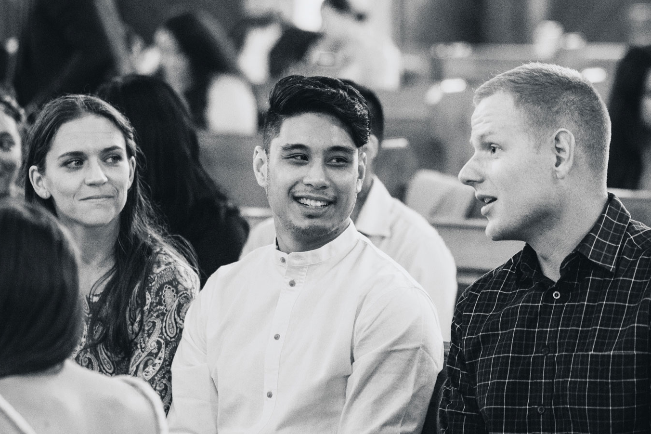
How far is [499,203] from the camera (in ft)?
13.1

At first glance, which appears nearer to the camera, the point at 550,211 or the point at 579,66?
the point at 550,211

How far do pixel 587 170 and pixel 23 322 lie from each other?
4.30ft

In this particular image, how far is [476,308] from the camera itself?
419 centimetres

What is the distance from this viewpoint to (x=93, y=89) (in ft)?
28.6

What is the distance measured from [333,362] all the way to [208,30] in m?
6.44

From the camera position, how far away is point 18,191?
6.59 m

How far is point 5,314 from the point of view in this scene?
3.05 meters

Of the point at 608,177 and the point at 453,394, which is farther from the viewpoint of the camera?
the point at 608,177

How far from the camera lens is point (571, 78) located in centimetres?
403

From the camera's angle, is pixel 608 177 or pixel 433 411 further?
pixel 608 177

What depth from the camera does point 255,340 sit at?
4.48m

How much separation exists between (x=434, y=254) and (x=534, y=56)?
45.1 ft

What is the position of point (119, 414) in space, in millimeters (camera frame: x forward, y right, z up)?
(3208, -289, -278)

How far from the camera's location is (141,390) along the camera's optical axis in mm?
3357

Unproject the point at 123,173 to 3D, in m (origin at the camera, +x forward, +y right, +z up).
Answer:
(5.14, -0.45, 0.10)

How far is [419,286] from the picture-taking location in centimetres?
445

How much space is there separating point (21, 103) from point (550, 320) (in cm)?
531

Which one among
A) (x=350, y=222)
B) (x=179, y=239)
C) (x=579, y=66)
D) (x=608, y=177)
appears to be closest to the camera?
(x=350, y=222)

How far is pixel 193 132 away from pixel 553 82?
7.61 feet

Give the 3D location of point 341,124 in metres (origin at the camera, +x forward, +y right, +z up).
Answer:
(4.52, 0.03, 0.18)

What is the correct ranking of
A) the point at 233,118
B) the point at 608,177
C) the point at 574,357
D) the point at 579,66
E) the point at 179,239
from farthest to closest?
1. the point at 579,66
2. the point at 233,118
3. the point at 608,177
4. the point at 179,239
5. the point at 574,357

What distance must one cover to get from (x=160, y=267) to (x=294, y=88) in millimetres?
751
